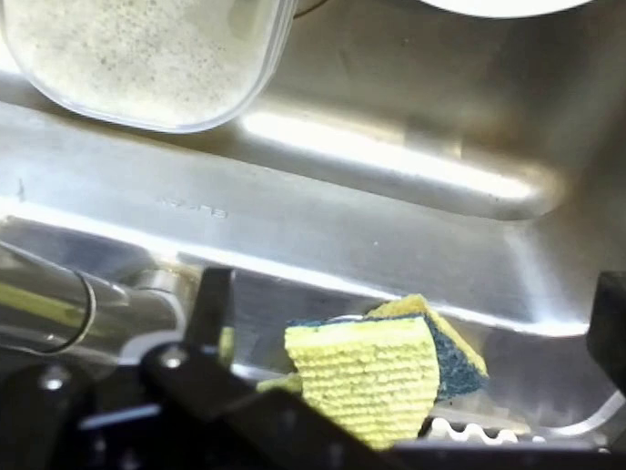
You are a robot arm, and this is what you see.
<question>What is the direct line distance between point 44,346 and point 305,32?
A) 25.5 centimeters B) 45.3 centimeters C) 80.5 centimeters</question>
<answer>A) 25.5 centimeters</answer>
<question>Guess how far point 305,32 is from the lens.
A) 40.0 centimeters B) 21.9 centimeters</question>
<answer>A) 40.0 centimeters</answer>
<question>I'd like the distance from the camera to point 44,346.
A) 42.0 centimeters B) 11.3 centimeters C) 21.8 centimeters</question>
<answer>C) 21.8 centimeters</answer>
<question>I need the depth offset of point 587,45 relative to point 161,261, please.
A) 21.7 centimeters B) 5.7 centimeters C) 11.1 centimeters D) 2.9 centimeters</question>
<answer>B) 5.7 centimeters</answer>
